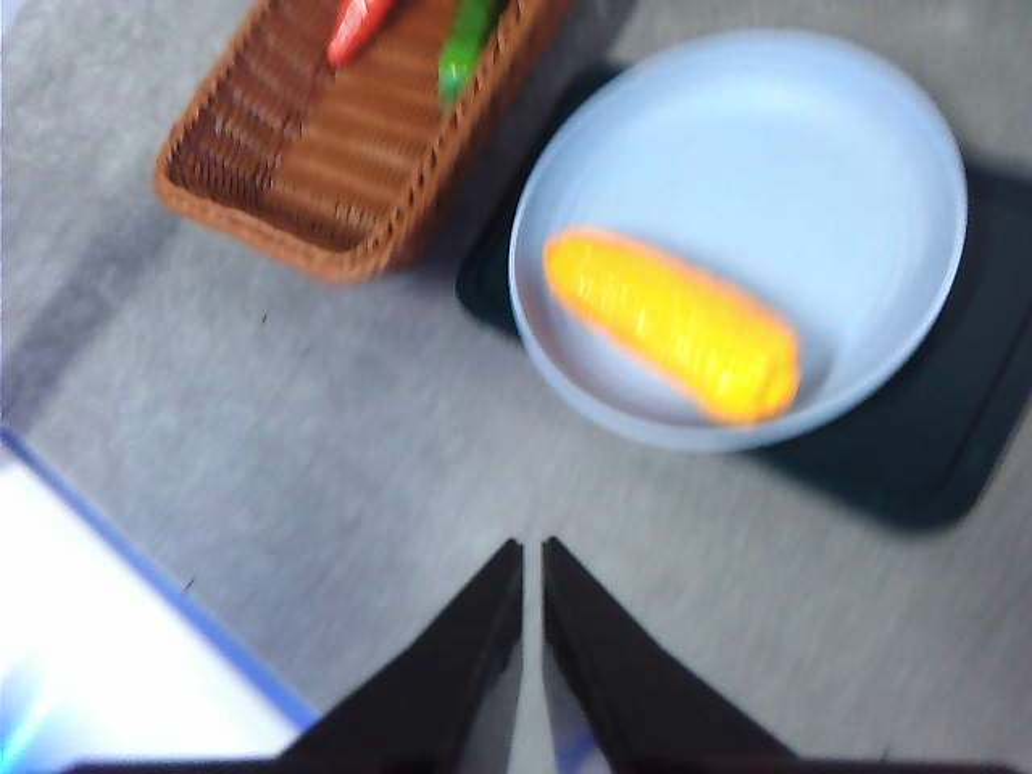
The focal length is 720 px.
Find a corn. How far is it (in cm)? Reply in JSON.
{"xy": [673, 321], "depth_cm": 30.4}
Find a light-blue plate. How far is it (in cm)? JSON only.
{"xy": [774, 145], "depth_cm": 36.3}
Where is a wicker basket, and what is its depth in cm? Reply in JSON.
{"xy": [307, 162], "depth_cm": 47.6}
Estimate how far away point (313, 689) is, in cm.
35.7
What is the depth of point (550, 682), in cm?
10.4
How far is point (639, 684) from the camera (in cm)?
7.5
